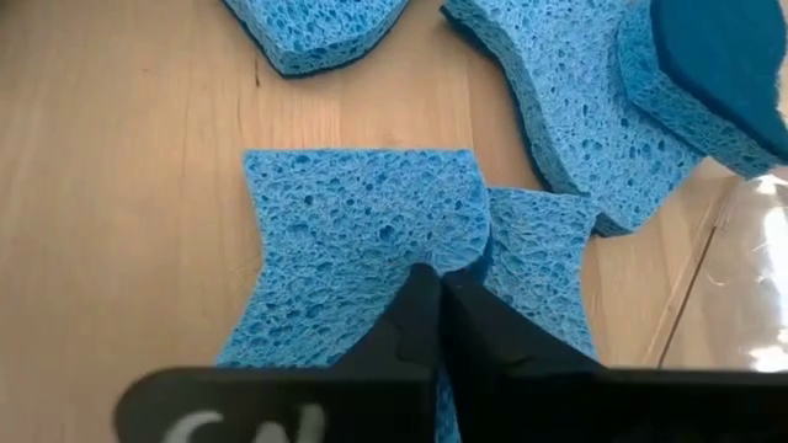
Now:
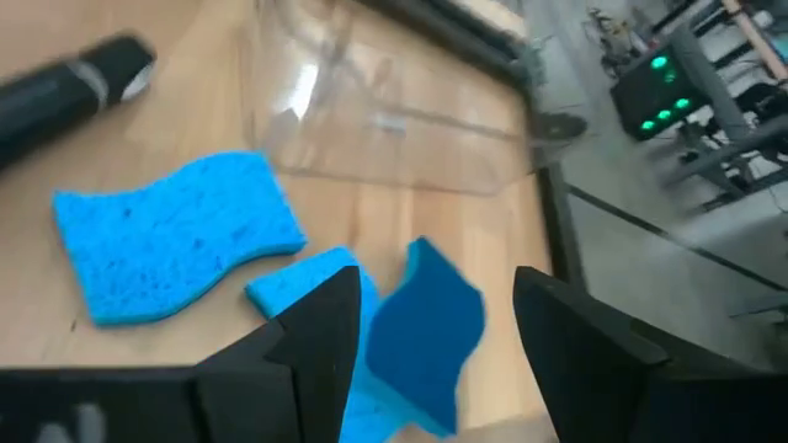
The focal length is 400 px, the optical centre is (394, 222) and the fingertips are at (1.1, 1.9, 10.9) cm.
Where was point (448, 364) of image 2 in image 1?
[760, 69]
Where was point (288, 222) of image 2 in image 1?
out of view
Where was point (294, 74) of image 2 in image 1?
out of view
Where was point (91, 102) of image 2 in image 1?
out of view
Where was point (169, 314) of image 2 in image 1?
[366, 48]
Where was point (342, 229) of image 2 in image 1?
out of view
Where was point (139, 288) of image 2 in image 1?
[325, 5]
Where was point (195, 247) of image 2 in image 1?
out of view
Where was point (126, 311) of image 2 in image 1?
[317, 41]
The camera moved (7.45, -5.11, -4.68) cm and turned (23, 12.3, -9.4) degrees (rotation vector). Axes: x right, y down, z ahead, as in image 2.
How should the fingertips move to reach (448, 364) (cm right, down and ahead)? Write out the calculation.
Match in image 1: (760, 69)
Lens distortion: small
Without the rotation = (760, 69) rotated by (-23, -12.3, 9.4) degrees = (621, 289)
Parallax in x = 621 - 448 = 173 px
Pixels from centre = 621 - 394 = 227 px
Depth = (focal length * move right - pixels from centre * move ahead) / parallax = (400 * 7.45 - 227 * (-4.68)) / 173 = (2980 - (-1062.36)) / 173 = 4042.36 / 173 = 23.4 cm
Right of the camera = (x - centre x) * depth / focal length = (448 - 394) * 23.4 / 400 = 3.2 cm
Down from the camera = (y - centre y) * depth / focal length = (364 - 222) * 23.4 / 400 = 8.3 cm
Offset = (right, down, depth) - fingertips = (3.2, 8.3, 23.4) - (1.1, 1.9, 10.9) = (2.1, 6.4, 12.5) cm
Between the fingers? no
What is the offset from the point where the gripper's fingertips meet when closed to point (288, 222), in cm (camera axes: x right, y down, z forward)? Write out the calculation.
Match in image 1: out of view, so can't triangulate
Depth by eye ~ 23.7 cm
Right of the camera = (x - centre x) * depth / focal length = (288 - 394) * 23.7 / 400 = -6.3 cm
Down from the camera = (y - centre y) * depth / focal length = (222 - 222) * 23.7 / 400 = 0.0 cm
Offset = (right, down, depth) - fingertips = (-6.3, 0.0, 23.7) - (1.1, 1.9, 10.9) = (-7.4, -1.9, 12.8) cm
Between the fingers? no
